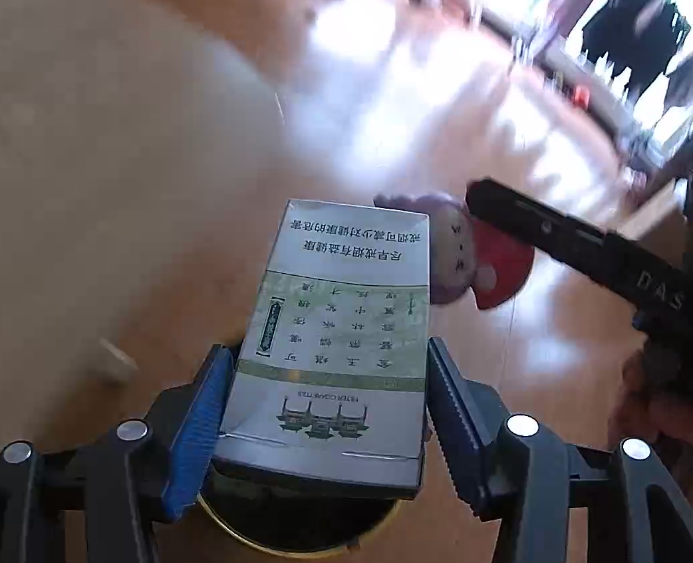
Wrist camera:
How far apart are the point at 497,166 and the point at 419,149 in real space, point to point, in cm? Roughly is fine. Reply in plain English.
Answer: The distance is about 39cm.
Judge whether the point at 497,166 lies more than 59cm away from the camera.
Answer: yes
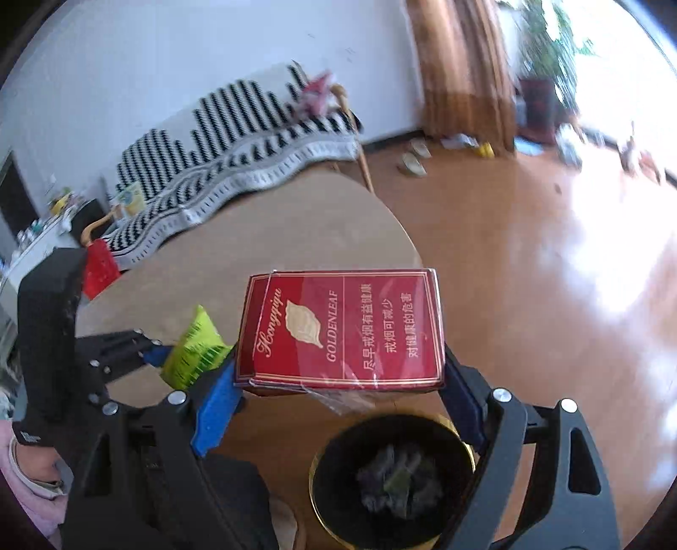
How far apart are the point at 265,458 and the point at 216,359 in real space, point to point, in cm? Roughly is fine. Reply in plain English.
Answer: The distance is about 50cm.
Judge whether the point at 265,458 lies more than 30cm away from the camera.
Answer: yes
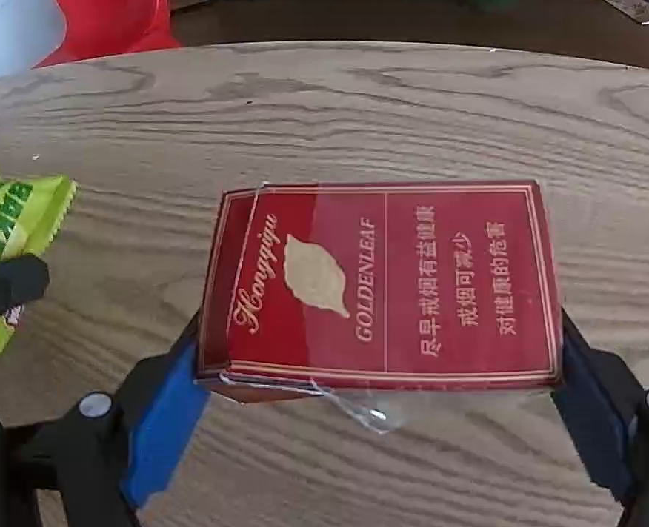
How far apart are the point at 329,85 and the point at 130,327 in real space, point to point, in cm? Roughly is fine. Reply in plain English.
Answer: The distance is about 18cm.
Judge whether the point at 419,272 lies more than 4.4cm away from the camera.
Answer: yes
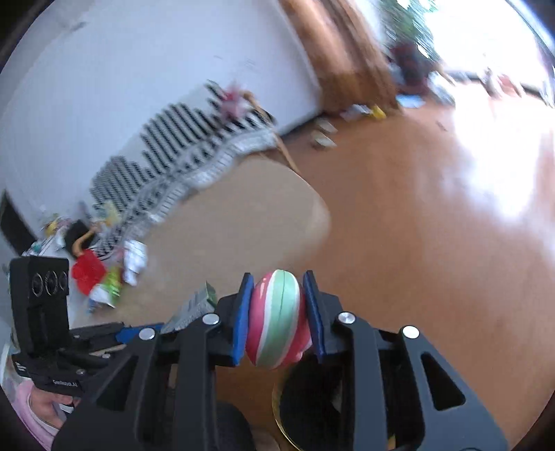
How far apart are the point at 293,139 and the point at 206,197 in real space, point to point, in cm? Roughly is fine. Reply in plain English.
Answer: The distance is about 164cm.
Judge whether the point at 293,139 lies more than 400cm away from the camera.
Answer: no
